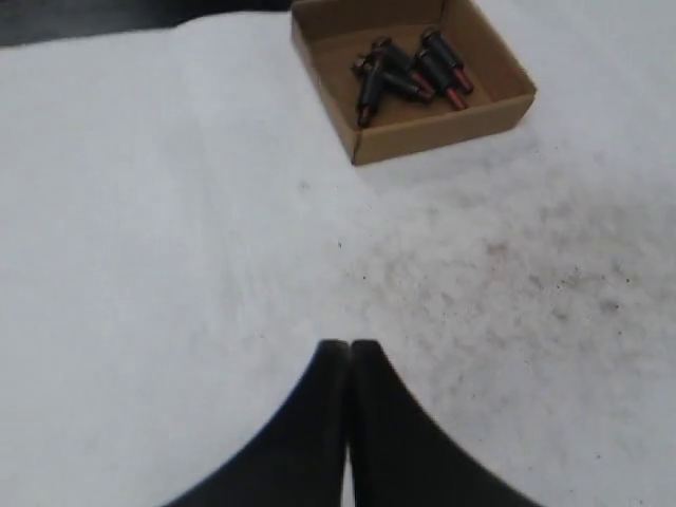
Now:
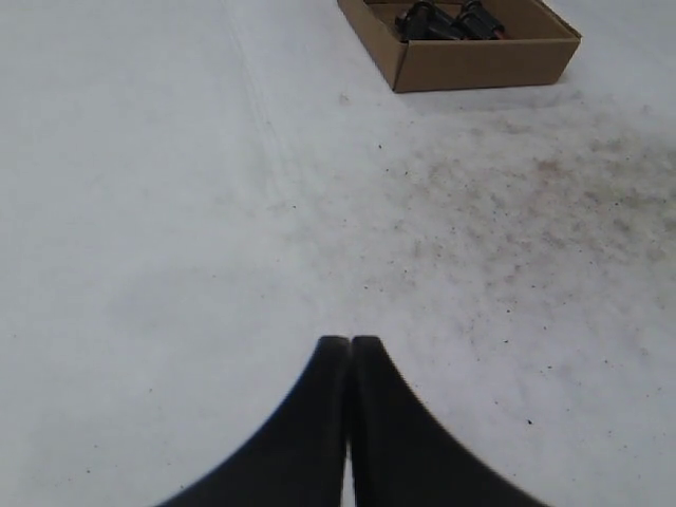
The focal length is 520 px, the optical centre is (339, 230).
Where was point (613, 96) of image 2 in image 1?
[569, 140]
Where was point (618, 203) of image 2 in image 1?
[559, 284]
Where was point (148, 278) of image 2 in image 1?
[138, 439]
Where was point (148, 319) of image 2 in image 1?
[142, 484]
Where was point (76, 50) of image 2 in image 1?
[37, 159]
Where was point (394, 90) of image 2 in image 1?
[353, 163]
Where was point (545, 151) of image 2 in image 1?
[496, 227]
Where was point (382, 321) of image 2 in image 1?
hidden
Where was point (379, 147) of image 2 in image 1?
[339, 245]
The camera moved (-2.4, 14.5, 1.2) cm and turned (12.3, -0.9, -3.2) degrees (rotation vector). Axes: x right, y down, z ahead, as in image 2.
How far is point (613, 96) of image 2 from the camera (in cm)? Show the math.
In image 1: (569, 140)
Lens distortion: small
With the camera's turn undone = (569, 140) rotated by (-12.3, 0.9, 3.2) degrees = (578, 265)
Parallax in y = 265 - 96 = 169 px
Pixels from centre = 265 - 230 = 35 px
Depth = (focal length · move down - pixels from centre · move ahead) / parallax = (520 · 14.5 - 35 · 1.2) / 169 = (7540 - 42) / 169 = 7498 / 169 = 44.4 cm
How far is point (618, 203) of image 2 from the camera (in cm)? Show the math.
In image 1: (559, 284)
Lens distortion: small
With the camera's turn undone = (559, 284) rotated by (-12.3, 0.9, 3.2) degrees = (573, 415)
Parallax in y = 415 - 203 = 212 px
Pixels from centre = 415 - 230 = 185 px
Depth = (focal length · move down - pixels from centre · move ahead) / parallax = (520 · 14.5 - 185 · 1.2) / 212 = (7540 - 222) / 212 = 7318 / 212 = 34.5 cm
